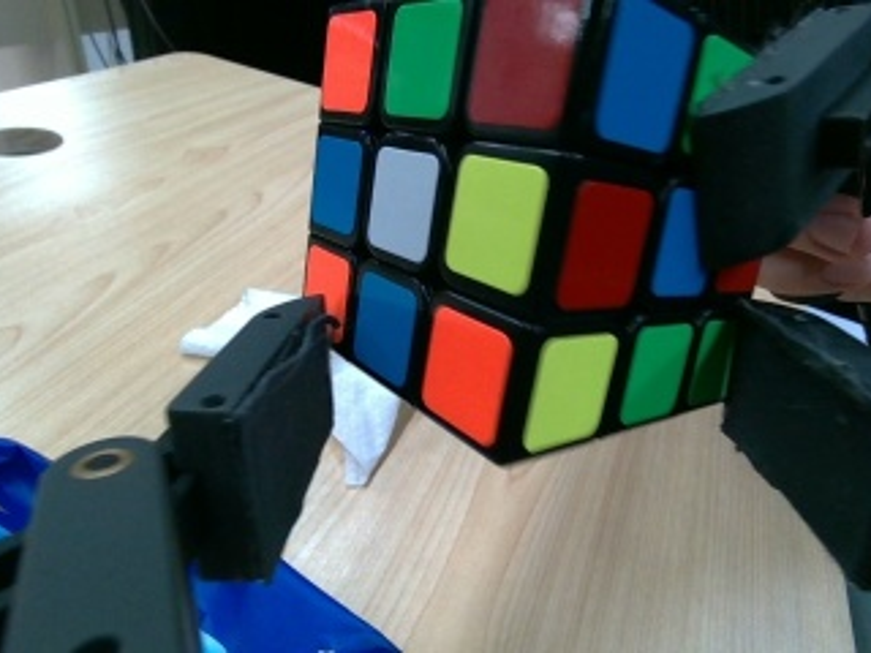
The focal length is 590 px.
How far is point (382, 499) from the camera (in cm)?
21.3
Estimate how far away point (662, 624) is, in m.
0.191
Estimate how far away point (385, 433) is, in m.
0.235
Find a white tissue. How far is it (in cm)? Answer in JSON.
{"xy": [368, 404], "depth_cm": 24.5}
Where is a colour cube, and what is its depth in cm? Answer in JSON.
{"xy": [529, 303], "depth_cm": 8.4}
